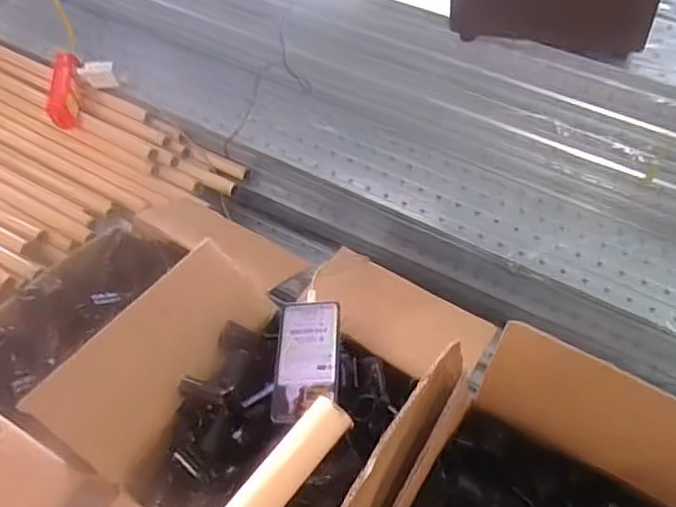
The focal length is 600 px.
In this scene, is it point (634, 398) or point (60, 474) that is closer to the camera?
point (634, 398)

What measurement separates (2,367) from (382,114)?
0.739m

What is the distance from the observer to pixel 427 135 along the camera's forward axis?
110.9cm

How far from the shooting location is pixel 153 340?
0.778 meters

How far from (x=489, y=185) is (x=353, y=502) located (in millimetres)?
638

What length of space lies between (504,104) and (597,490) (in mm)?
614

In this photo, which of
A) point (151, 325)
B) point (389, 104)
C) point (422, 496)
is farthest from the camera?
point (389, 104)

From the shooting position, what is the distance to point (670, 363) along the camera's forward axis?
2.966ft

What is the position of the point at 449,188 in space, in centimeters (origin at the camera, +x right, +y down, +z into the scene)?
(19.5, -11.2, 102.9)

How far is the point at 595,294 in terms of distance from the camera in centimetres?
89.9

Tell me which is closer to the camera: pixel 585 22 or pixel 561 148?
pixel 585 22

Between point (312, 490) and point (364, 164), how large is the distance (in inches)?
23.42

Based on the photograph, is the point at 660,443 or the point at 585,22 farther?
the point at 585,22

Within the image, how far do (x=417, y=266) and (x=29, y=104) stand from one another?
36.37 inches

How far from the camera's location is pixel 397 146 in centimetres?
113.2

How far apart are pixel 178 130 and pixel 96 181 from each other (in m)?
0.180

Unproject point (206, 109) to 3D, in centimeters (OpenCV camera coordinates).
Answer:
(-25.0, -27.6, 118.9)

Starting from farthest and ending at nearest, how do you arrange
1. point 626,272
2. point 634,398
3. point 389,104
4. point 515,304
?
point 389,104, point 515,304, point 626,272, point 634,398

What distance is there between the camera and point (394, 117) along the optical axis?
1126 mm

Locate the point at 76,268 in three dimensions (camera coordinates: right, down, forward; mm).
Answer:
(-385, 23, 916)

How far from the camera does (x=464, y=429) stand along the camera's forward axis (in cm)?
72.1

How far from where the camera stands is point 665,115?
833 millimetres

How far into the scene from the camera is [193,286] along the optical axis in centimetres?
80.2
